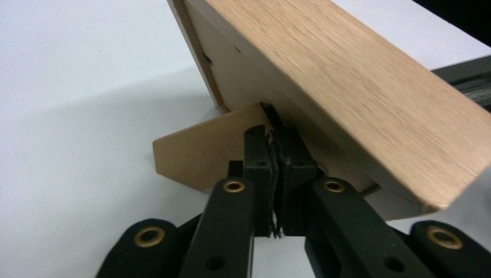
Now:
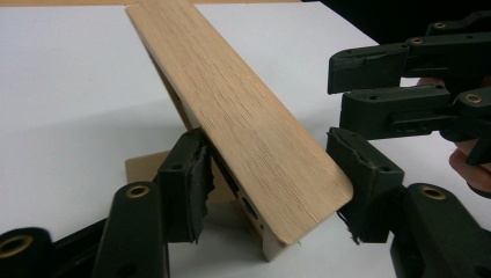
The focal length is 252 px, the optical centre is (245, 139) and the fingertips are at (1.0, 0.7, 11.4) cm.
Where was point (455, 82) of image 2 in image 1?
out of view
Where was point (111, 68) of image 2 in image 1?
[121, 39]
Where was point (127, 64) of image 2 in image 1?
[138, 33]
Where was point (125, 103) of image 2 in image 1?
[141, 76]
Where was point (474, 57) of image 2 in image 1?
out of view
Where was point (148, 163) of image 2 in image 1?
[178, 142]
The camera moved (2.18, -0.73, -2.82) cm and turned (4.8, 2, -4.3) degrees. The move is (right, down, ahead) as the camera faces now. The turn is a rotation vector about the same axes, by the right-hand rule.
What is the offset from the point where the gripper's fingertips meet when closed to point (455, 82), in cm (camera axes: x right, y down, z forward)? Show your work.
Same point in image 1: out of view, so can't triangulate
Depth ≈ 13.8 cm
Right of the camera = (x − centre x) × depth / focal length = (455 − 245) × 13.8 / 252 = 11.5 cm
Down from the camera = (y − centre y) × depth / focal length = (82 − 139) × 13.8 / 252 = -3.1 cm
From the fingertips = (right, down, depth) − fingertips = (11.5, -3.1, 13.8) − (1.0, 0.7, 11.4) = (10.5, -3.8, 2.4) cm
Between the fingers? no
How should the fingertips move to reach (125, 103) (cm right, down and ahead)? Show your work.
Same point in image 1: (141, 76)
Lens distortion: small
Corrected for the turn = (141, 76) rotated by (-4.8, -2, 4.3) degrees = (137, 89)
Disparity in y = 89 − 103 = -14 px
Pixels from centre = 89 − 139 = -50 px
Depth = (focal length × move down − pixels from centre × move ahead) / disparity = (252 × (-0.73) − (-50) × (-2.82)) / (-14) = (-183.96 − 141) / (-14) = -324.96 / (-14) = 23.2 cm
Right of the camera = (x − centre x) × depth / focal length = (125 − 245) × 23.2 / 252 = -11.0 cm
Down from the camera = (y − centre y) × depth / focal length = (103 − 139) × 23.2 / 252 = -3.3 cm
From the fingertips = (right, down, depth) − fingertips = (-11.0, -3.3, 23.2) − (1.0, 0.7, 11.4) = (-12.0, -4.0, 11.8) cm
Between the fingers? no
